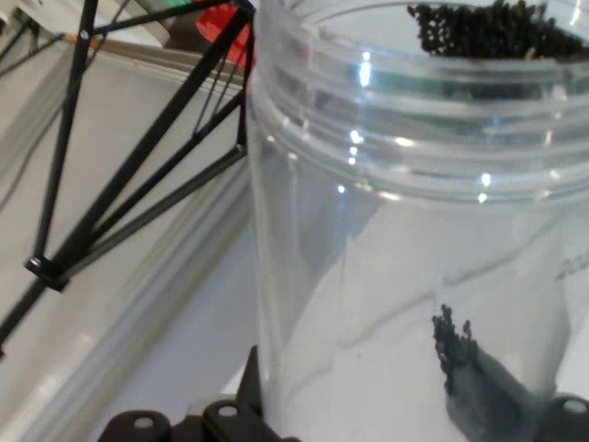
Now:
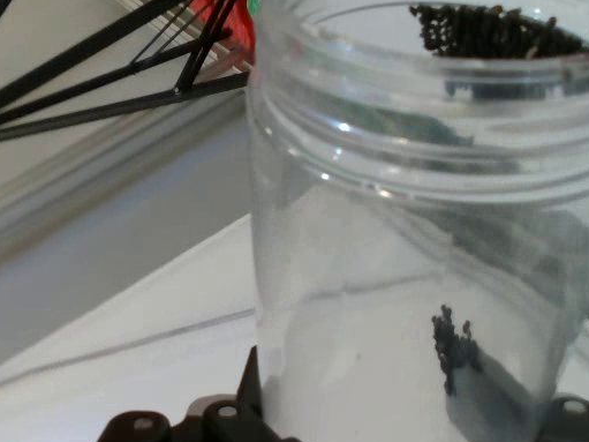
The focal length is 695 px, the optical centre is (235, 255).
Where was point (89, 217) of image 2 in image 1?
[207, 286]
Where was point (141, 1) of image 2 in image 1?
[187, 72]
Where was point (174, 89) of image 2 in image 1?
[236, 146]
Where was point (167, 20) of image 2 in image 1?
[213, 79]
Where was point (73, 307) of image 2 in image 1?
[221, 375]
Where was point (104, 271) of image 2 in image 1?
[237, 332]
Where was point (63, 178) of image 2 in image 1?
[173, 259]
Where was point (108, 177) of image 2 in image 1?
[211, 243]
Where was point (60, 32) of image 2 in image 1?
[128, 127]
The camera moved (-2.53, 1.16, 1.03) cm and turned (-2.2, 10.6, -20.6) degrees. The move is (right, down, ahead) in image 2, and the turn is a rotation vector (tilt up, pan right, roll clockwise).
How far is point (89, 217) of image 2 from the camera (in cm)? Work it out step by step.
In image 1: (207, 286)
Lens distortion: small
Without the rotation = (207, 286) rotated by (2.2, -10.6, 20.6) degrees = (74, 225)
Disparity in x = 74 - 89 = -15 px
Pixels from centre = 74 - 235 = -161 px
Depth = (focal length × move right - pixels from centre × move ahead) / disparity = (695 × (-2.53) - (-161) × 1.03) / (-15) = (-1758.35 - (-165.83)) / (-15) = -1592.52 / (-15) = 106.2 cm
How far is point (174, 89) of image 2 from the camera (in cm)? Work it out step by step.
In image 1: (236, 146)
Lens distortion: small
Without the rotation = (236, 146) rotated by (2.2, -10.6, 20.6) degrees = (153, 102)
Disparity in x = 153 - 174 = -21 px
Pixels from centre = 153 - 235 = -82 px
Depth = (focal length × move right - pixels from centre × move ahead) / disparity = (695 × (-2.53) - (-82) × 1.03) / (-21) = (-1758.35 - (-84.46)) / (-21) = -1673.89 / (-21) = 79.7 cm
